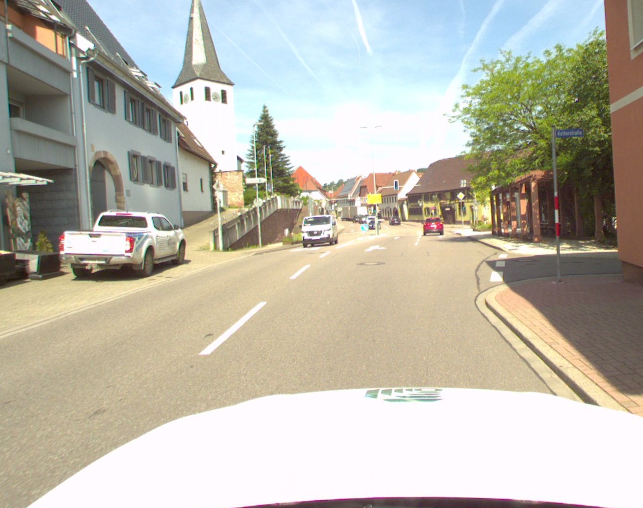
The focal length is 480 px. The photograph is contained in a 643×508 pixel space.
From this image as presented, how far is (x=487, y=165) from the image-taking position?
23792 mm

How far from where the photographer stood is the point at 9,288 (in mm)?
12400

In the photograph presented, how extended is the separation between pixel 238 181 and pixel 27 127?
142 ft

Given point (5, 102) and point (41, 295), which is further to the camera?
point (5, 102)

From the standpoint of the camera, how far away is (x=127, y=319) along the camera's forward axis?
819 centimetres

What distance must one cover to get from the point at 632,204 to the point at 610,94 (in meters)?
2.10

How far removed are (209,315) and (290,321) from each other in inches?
62.3

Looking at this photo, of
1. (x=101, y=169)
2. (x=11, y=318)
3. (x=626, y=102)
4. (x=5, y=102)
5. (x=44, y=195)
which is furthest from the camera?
(x=101, y=169)

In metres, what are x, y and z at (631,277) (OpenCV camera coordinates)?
(5.46, 0.44, 7.66)

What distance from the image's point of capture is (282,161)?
246 feet

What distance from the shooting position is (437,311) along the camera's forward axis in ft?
23.0

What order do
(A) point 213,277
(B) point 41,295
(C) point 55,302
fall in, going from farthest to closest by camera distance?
(A) point 213,277, (B) point 41,295, (C) point 55,302

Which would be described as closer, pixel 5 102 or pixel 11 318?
pixel 11 318

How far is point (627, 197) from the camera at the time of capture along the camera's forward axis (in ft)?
24.3

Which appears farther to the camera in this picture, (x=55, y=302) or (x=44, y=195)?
(x=44, y=195)

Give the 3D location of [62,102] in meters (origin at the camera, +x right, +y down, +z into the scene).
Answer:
(-9.17, -5.50, 18.57)

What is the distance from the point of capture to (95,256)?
43.2 feet

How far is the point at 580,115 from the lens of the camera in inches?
537

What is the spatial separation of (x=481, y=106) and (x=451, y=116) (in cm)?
190

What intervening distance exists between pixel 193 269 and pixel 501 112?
15533 millimetres

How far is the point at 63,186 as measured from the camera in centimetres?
1880

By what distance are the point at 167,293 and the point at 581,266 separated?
9.39 metres

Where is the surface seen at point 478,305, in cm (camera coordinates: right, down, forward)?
(245, 78, 711)
